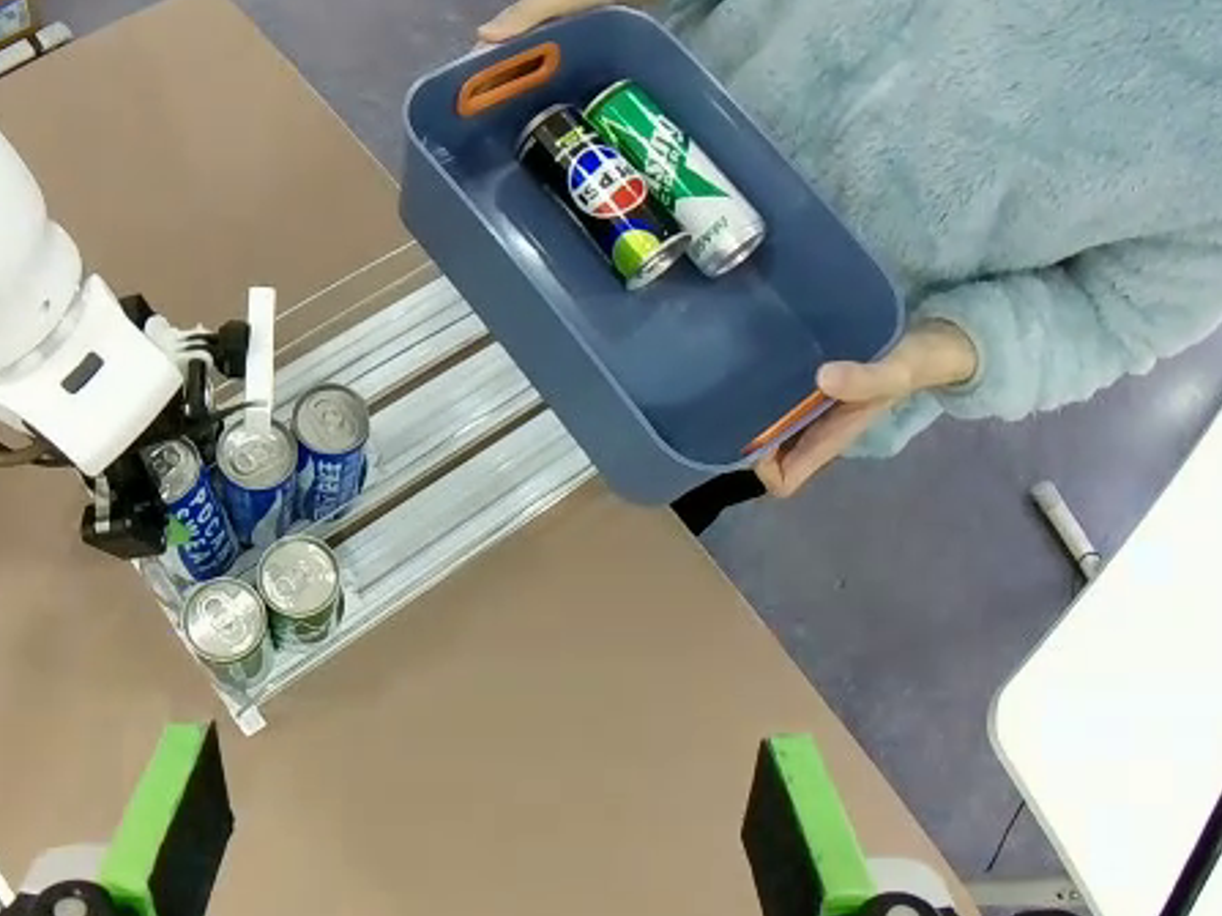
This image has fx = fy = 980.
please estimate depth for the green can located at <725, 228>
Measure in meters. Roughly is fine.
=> 0.60
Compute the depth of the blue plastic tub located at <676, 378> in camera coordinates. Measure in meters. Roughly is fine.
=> 0.62
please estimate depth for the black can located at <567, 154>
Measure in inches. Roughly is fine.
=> 24
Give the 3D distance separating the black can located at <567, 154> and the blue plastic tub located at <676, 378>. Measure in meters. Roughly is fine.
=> 0.16
